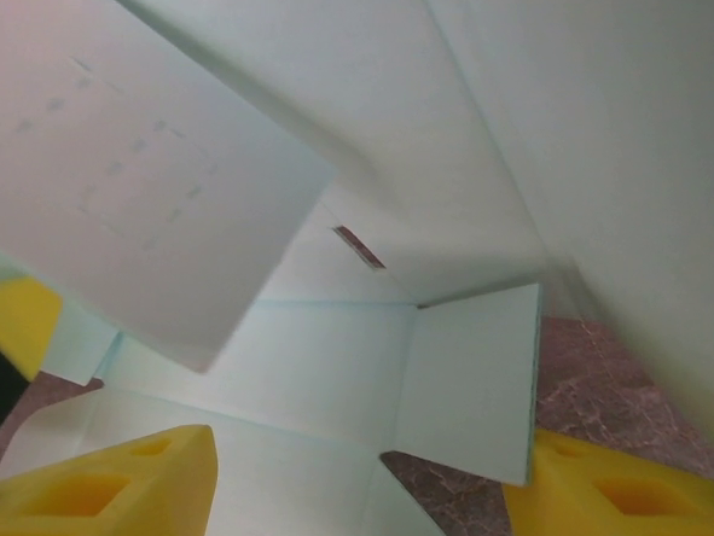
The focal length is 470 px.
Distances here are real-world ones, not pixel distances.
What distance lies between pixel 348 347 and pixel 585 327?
9.5cm

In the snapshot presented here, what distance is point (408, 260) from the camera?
4.27 inches

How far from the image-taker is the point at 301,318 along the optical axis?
0.16 metres

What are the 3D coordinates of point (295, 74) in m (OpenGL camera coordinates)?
(-0.009, 0.027, -0.065)

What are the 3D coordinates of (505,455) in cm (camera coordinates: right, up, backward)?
(2.7, -3.4, -8.6)

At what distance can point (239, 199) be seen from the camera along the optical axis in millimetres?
64

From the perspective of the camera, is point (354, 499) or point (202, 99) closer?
point (202, 99)

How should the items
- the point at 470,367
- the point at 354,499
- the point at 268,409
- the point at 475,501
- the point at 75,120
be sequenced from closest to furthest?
the point at 75,120 → the point at 470,367 → the point at 354,499 → the point at 268,409 → the point at 475,501

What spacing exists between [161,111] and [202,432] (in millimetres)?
57

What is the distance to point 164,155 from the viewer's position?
0.205ft

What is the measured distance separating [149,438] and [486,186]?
2.87 inches

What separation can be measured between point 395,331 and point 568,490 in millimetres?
72

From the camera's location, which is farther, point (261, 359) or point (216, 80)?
point (261, 359)

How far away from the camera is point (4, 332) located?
0.513 ft

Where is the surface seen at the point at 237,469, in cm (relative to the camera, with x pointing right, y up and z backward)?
(-3.8, -6.3, -14.7)

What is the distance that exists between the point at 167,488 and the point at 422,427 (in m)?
0.06

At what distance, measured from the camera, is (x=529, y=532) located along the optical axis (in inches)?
3.15

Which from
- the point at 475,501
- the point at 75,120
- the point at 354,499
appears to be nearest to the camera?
the point at 75,120

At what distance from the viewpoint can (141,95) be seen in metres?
0.06

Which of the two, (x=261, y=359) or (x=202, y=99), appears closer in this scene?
(x=202, y=99)

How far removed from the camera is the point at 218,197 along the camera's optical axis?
0.06 metres

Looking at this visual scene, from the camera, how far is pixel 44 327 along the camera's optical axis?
0.17 meters

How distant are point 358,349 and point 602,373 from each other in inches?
3.71
